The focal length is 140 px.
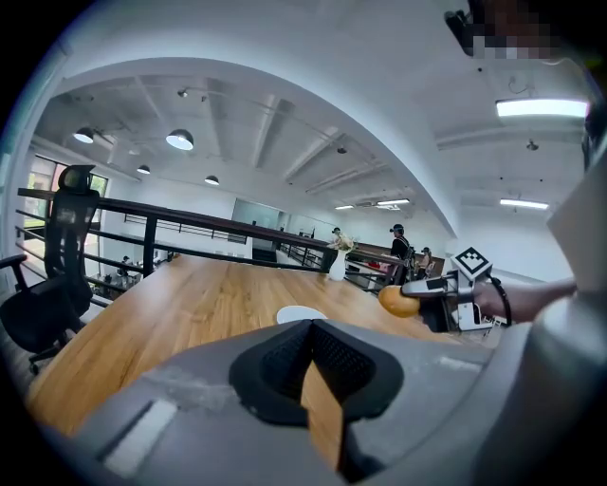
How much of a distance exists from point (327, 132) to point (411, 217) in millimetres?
4116

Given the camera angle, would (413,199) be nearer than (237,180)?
Yes

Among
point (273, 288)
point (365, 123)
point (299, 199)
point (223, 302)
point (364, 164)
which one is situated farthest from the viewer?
point (299, 199)

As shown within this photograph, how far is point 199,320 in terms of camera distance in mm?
261

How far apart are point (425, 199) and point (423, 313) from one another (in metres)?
2.70

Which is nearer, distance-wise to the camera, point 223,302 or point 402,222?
point 223,302

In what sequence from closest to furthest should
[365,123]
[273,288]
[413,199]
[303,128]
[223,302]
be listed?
[223,302] < [273,288] < [365,123] < [303,128] < [413,199]

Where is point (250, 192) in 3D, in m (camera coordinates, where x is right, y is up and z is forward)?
(-2.207, 2.120, 5.423)

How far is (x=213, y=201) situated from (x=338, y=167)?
4.79m

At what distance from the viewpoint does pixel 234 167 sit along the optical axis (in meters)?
5.07

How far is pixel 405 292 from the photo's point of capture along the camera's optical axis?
242mm

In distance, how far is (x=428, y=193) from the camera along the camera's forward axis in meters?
1.78

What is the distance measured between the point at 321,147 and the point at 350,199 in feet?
8.86

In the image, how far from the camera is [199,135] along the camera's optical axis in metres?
3.45

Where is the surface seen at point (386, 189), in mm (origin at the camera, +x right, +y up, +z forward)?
(2773, 1882, 4342)

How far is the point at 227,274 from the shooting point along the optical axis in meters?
0.57

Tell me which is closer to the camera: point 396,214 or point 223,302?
point 223,302

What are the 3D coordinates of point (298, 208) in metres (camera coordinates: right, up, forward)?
(-0.300, 1.555, 6.058)

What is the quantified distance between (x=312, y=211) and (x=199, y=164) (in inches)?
196.32

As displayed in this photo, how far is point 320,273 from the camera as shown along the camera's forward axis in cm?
101.1

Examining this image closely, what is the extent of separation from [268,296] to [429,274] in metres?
4.68

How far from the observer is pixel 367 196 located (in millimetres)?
4948

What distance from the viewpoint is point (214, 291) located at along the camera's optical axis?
408mm
